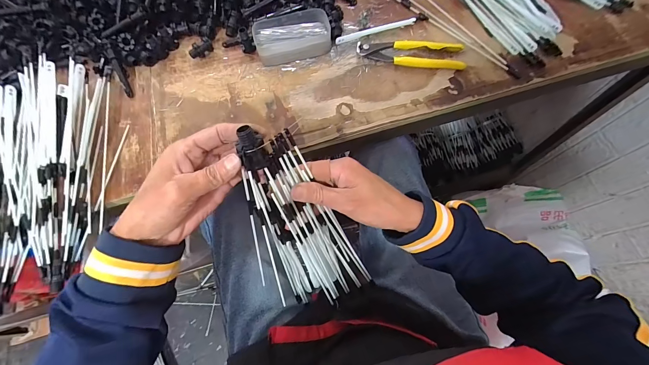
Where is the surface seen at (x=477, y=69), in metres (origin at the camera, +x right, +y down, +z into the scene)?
(0.233, -0.172, 0.446)

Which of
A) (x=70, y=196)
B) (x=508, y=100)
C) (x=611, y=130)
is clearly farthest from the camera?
(x=508, y=100)

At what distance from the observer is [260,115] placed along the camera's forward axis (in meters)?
0.436

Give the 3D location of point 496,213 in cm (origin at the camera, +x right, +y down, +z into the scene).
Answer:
(44.8, 8.2, 76.4)

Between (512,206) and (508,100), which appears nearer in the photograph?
(512,206)

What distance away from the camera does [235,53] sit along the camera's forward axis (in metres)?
0.482

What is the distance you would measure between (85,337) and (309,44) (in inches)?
17.36

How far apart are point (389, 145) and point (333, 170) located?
22.1 centimetres

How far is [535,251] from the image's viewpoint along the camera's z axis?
32.7 cm

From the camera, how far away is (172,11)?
48.3cm

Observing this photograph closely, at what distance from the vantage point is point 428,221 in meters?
0.294

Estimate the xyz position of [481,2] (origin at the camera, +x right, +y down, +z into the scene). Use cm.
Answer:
(25.6, -29.2, 47.6)

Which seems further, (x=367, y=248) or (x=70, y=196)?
(x=367, y=248)

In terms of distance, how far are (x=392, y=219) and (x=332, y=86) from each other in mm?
248

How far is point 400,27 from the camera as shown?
484mm

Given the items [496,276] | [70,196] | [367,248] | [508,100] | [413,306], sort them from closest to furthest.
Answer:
[496,276] → [70,196] → [413,306] → [367,248] → [508,100]

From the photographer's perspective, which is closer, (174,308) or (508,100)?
(508,100)

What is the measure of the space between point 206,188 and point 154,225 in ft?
0.164

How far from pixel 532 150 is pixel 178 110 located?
0.911m

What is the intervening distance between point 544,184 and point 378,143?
631 mm

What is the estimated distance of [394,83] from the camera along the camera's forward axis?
1.472 ft

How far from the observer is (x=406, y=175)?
463 millimetres

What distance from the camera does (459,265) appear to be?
0.318 meters
